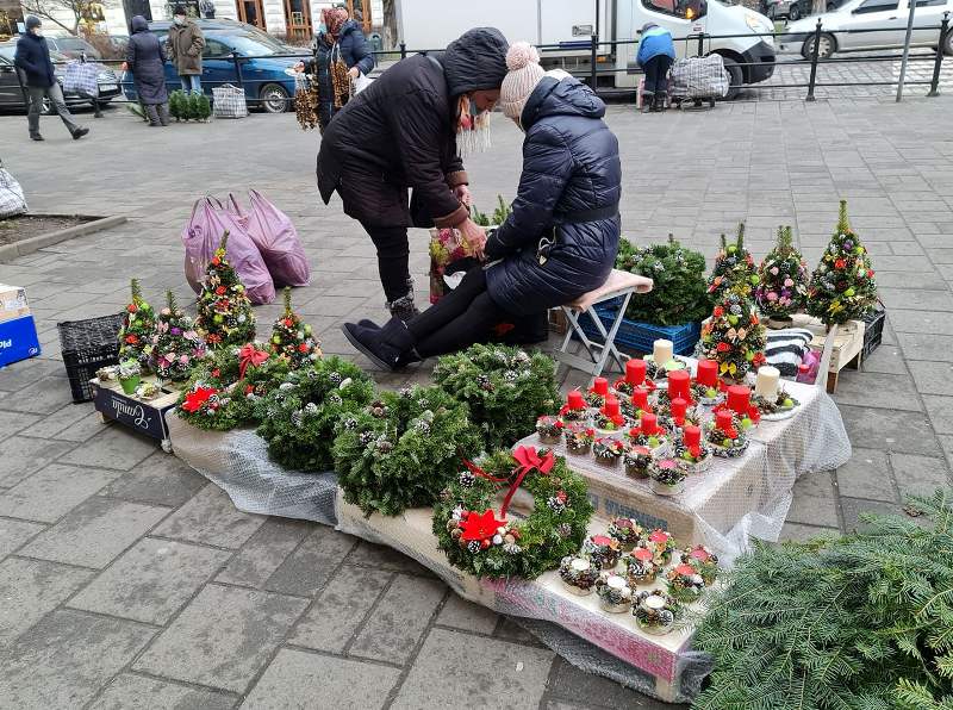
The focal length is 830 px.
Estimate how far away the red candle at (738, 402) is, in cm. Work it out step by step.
Endpoints: (738, 384), (738, 415)
Physical span ≈ 11.4 cm
Apparent span = 415 - 384 = 31 px
Distance = focal length × physical span / apparent span = 830 × 11.4 / 31 = 305.2 cm
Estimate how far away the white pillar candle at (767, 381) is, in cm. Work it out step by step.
Endpoints: (767, 365), (767, 401)
Physical span ≈ 13.7 cm
Apparent span = 401 - 365 = 36 px
Distance = focal length × physical span / apparent span = 830 × 13.7 / 36 = 315.9 cm
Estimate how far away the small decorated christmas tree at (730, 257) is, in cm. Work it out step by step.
Endpoints: (742, 221), (747, 296)
Physical span ≈ 36.1 cm
Apparent span = √((747 - 742)² + (296 - 221)²) = 75 px
Distance = focal length × physical span / apparent span = 830 × 36.1 / 75 = 399.5 cm
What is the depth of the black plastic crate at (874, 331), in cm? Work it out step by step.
Endpoints: (880, 300), (861, 362)
Physical span ≈ 32.8 cm
Apparent span = √((880 - 861)² + (362 - 300)²) = 65 px
Distance = focal length × physical span / apparent span = 830 × 32.8 / 65 = 418.8 cm
